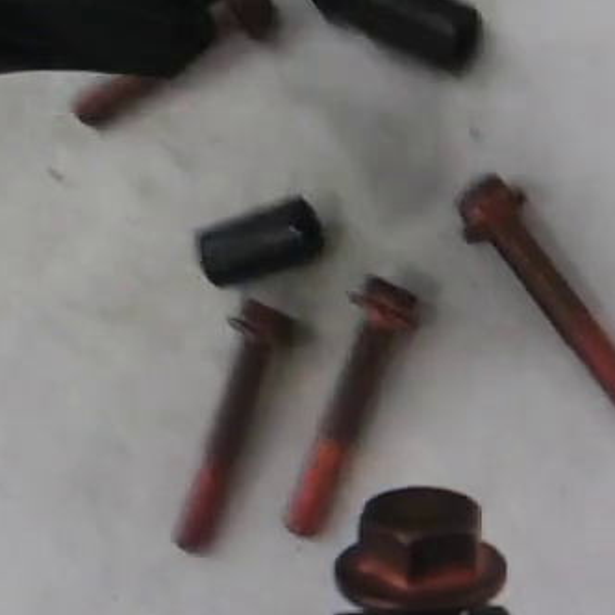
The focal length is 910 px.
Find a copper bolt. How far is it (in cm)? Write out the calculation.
Pixel: (389, 308)
Endpoints: (314, 536), (392, 285)
Apparent size = sqrt((392 - 314)^2 + (536 - 285)^2) = 263 px
Actual size ≈ 7.2 cm
Depth = focal length * actual size / apparent size = 910 * 7.2 / 263 = 24.9 cm
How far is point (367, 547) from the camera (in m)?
0.099
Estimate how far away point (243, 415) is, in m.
0.256
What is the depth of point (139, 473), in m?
0.267
